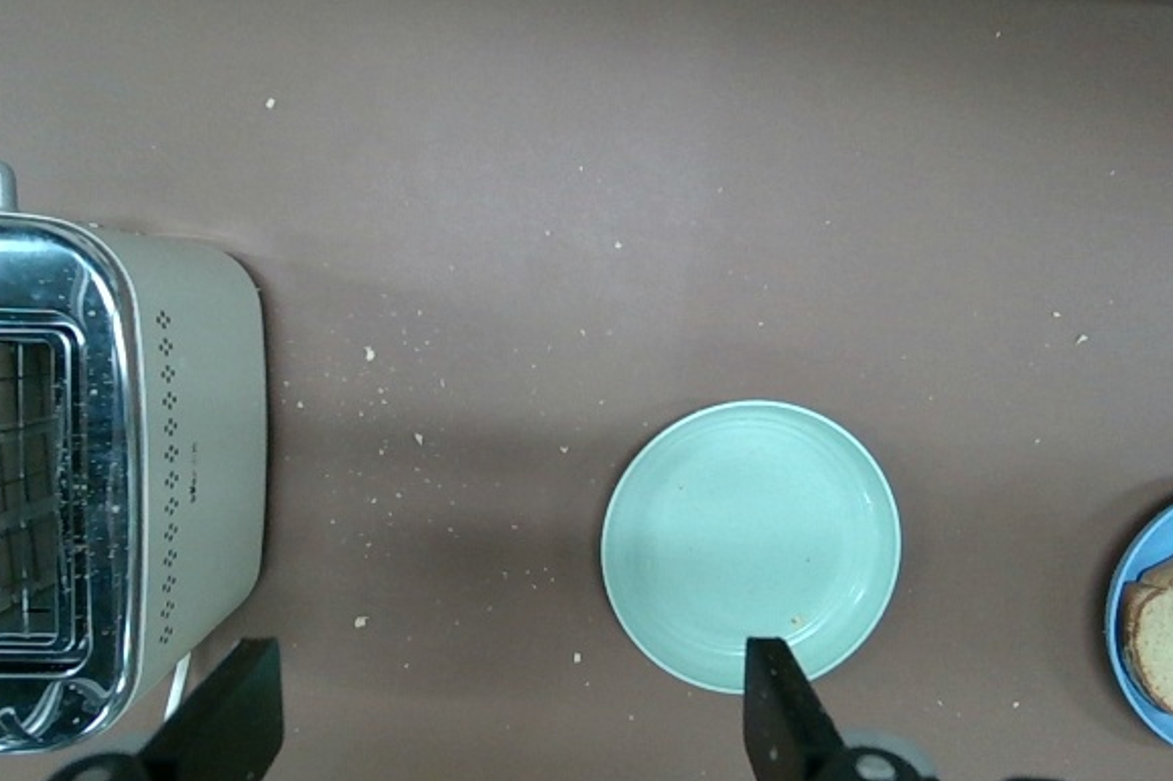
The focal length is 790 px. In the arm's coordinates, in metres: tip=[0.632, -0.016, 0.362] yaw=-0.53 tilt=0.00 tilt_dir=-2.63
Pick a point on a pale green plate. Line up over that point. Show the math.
Pale green plate: pixel (749, 526)
Going straight down, the gripper lands at: (551, 400)
Offset right in the image ≈ 0.134 m
Offset up in the image ≈ -0.088 m
Image right, in the arm's axes = (cos(yaw), sin(yaw)) = (cos(-0.53), sin(-0.53)) = (0.863, -0.506)
Image up, in the arm's axes = (-sin(yaw), cos(yaw)) = (0.506, 0.863)
Move = offset right * image right + offset up * image up = 0.134 * (0.863, -0.506) + (-0.088) * (0.506, 0.863) = (0.071, -0.144) m
New position = tip + move = (0.632, -0.016) + (0.071, -0.144) = (0.703, -0.160) m
Length of the move = sqrt(0.071^2 + (-0.144)^2) = 0.161 m
Lined up to begin with (within 0.02 m)? 0.161 >= 0.02, so no
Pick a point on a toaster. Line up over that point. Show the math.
Toaster: pixel (92, 358)
Going straight down, the gripper lands at: (551, 400)
Offset right in the image ≈ -0.197 m
Offset up in the image ≈ 0.050 m
Image right, in the arm's axes = (cos(yaw), sin(yaw)) = (cos(-0.53), sin(-0.53)) = (0.863, -0.506)
Image up, in the arm's axes = (-sin(yaw), cos(yaw)) = (0.506, 0.863)
Move = offset right * image right + offset up * image up = -0.197 * (0.863, -0.506) + 0.050 * (0.506, 0.863) = (-0.145, 0.143) m
New position = tip + move = (0.632, -0.016) + (-0.145, 0.143) = (0.487, 0.127) m
Length of the move = sqrt((-0.145)^2 + 0.143^2) = 0.204 m
Lined up to begin with (within 0.02 m)? 0.204 >= 0.02, so no
